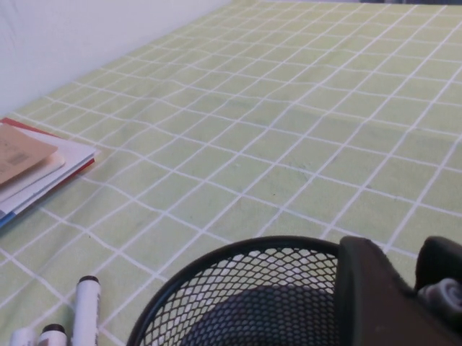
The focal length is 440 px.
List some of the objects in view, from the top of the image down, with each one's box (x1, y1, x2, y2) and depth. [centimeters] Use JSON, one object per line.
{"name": "stack of books", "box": [0, 118, 97, 227], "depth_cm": 37.7}
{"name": "brown cardboard notebook", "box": [0, 124, 58, 185], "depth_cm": 40.5}
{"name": "white marker", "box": [72, 276, 100, 346], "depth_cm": 25.0}

